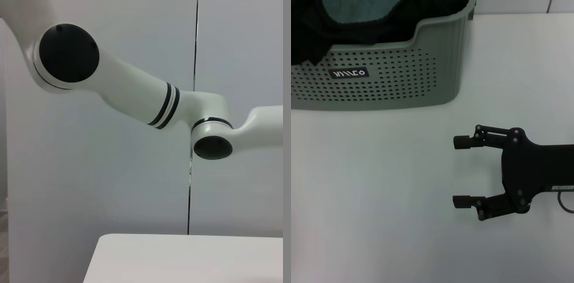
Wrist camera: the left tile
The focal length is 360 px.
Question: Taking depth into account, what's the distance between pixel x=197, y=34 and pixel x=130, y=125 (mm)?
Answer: 241 mm

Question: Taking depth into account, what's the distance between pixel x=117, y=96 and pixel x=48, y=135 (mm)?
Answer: 413 mm

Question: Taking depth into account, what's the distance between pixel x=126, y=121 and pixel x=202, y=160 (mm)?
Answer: 193 mm

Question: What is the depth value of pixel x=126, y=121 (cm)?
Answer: 79.4 cm

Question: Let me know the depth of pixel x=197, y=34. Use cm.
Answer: 74.4 cm

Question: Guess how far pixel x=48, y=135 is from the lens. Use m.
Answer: 0.806 m

